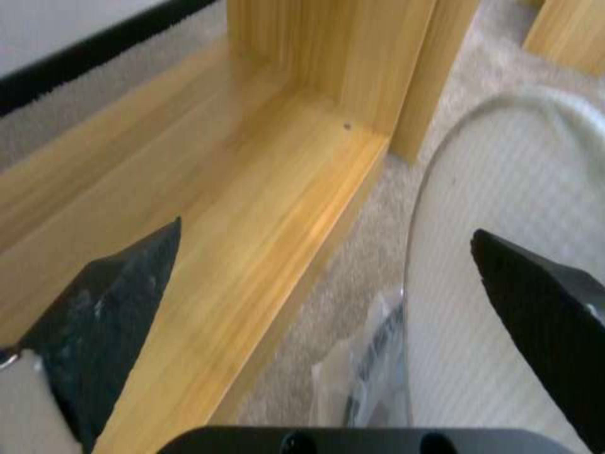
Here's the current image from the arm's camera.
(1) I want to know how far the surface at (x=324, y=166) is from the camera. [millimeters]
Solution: 490 millimeters.
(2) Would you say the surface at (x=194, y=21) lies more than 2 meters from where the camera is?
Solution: Nope
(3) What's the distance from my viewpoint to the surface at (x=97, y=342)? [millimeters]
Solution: About 69 millimeters from the camera.
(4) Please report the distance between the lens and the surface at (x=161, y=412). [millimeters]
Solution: Approximately 305 millimeters.
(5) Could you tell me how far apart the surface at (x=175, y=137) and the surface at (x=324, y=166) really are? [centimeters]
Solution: Around 24.2 centimeters, point to point.
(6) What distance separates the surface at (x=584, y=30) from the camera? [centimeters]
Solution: Depth: 92.5 centimeters.
